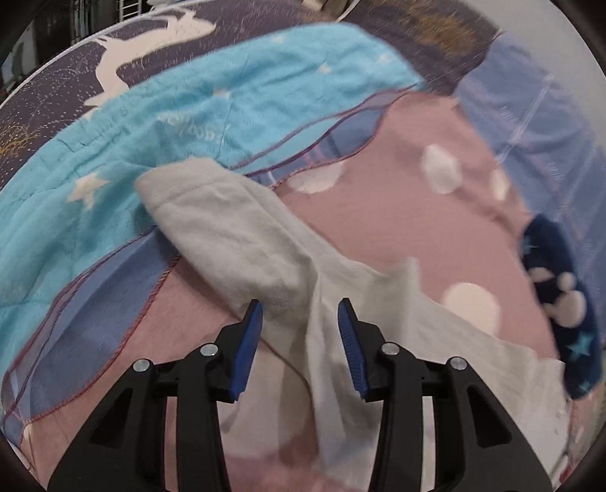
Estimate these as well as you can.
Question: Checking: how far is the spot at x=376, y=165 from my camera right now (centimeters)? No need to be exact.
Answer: Estimated at 21 cm.

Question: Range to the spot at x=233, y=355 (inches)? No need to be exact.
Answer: The camera is 3 in from the spot at x=233, y=355.

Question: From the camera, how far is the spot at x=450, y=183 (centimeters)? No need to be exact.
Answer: The depth is 24 cm.

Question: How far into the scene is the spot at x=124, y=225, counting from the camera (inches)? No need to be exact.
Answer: I'd estimate 4 in.

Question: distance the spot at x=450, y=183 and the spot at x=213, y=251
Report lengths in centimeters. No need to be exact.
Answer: Roughly 28 cm.

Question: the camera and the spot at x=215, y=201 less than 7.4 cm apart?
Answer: no

